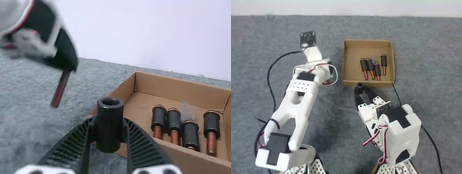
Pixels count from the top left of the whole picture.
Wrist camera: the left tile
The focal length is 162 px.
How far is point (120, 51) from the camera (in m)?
0.46
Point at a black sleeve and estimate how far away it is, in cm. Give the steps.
Location: (109, 123)
Edges: (107, 152), (108, 97)
Span in the image = sqrt((108 - 107)^2 + (152 - 97)^2) = 55 px
True span ≈ 3.8 cm
Depth = focal length * true span / span in the image = 162 * 3.8 / 55 = 11.2 cm
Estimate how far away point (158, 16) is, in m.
0.39
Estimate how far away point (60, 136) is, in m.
0.21
